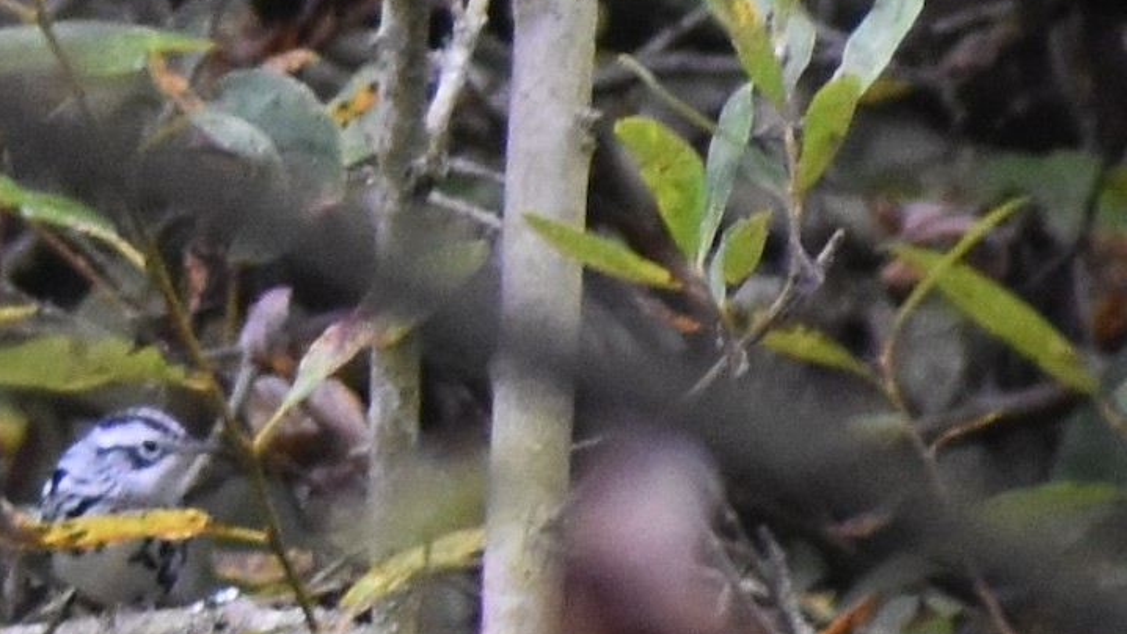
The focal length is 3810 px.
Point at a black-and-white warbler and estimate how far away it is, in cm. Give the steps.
Position in the image: (127, 488)
Edges: (121, 411), (131, 603)
Apparent size = sqrt((131 - 121)^2 + (603 - 411)^2) = 192 px
Real size: about 7.7 cm
Distance from the camera = focal length * real size / apparent size = 3810 * 7.7 / 192 = 152.8 cm
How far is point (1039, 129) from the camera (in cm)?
165.7
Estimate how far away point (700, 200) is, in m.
0.975
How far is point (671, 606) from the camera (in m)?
0.678
